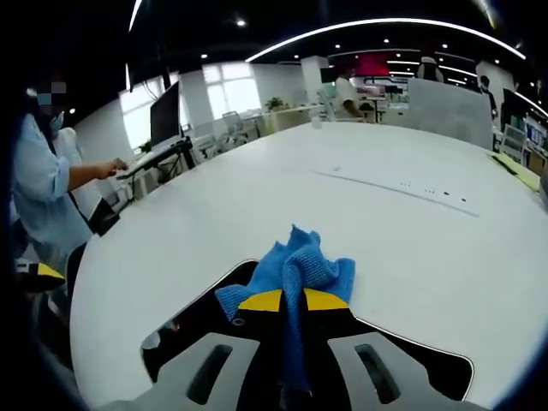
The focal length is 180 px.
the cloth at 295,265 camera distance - 0.116 m
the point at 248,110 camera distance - 4.701 m
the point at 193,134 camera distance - 3.858 m
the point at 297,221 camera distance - 0.218 m
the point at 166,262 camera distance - 0.194 m
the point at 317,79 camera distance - 4.881 m
